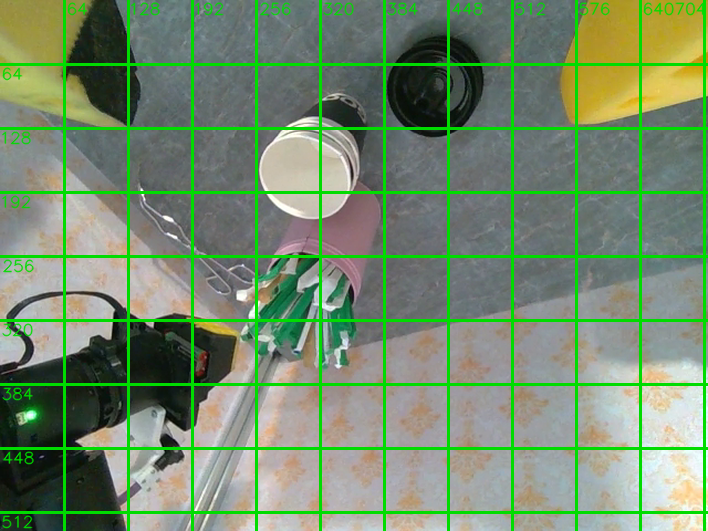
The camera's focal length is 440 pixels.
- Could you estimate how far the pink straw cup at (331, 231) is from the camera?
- 47.3 cm
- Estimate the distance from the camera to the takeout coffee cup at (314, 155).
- 39.9 cm
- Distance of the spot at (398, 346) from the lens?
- 73.1 cm
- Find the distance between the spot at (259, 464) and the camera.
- 70.9 cm
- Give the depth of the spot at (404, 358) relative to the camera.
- 70.6 cm
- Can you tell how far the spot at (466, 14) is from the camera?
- 41.4 cm
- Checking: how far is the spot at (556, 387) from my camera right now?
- 53.0 cm
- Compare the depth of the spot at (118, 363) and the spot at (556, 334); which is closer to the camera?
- the spot at (118, 363)
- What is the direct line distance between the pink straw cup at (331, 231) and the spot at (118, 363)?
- 24.3 cm
